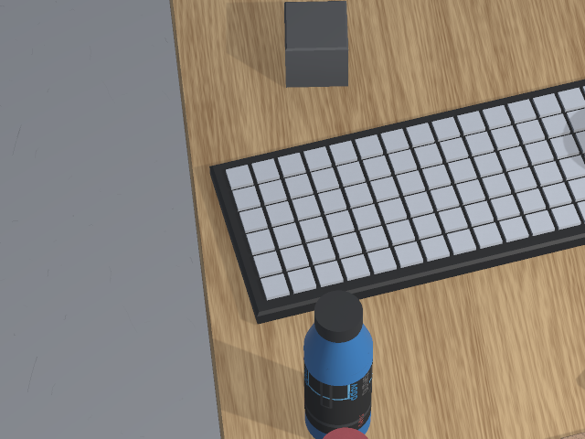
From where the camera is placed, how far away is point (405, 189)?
1589 mm

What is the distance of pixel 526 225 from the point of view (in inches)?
61.97

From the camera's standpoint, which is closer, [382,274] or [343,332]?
[343,332]

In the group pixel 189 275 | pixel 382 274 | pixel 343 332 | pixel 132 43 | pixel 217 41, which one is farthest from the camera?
pixel 132 43

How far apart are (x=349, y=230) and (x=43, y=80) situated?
1.319 metres

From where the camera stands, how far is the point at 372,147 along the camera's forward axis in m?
1.609

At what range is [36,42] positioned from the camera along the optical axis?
2.864 metres

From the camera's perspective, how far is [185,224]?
8.874ft

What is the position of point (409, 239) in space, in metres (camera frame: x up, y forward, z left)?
(-0.014, 1.565, -0.080)

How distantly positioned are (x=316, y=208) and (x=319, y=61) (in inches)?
4.68

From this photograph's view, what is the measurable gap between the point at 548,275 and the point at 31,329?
3.820 feet

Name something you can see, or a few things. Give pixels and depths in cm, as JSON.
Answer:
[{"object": "block", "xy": [316, 44], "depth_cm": 162.6}]

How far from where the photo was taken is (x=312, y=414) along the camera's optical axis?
147.5 centimetres

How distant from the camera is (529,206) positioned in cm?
157.9

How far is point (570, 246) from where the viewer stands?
1575 mm

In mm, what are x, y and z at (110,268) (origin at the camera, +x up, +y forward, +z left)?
(-57, 2671, 214)

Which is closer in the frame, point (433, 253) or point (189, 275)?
point (433, 253)

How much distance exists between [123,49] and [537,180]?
1330 mm
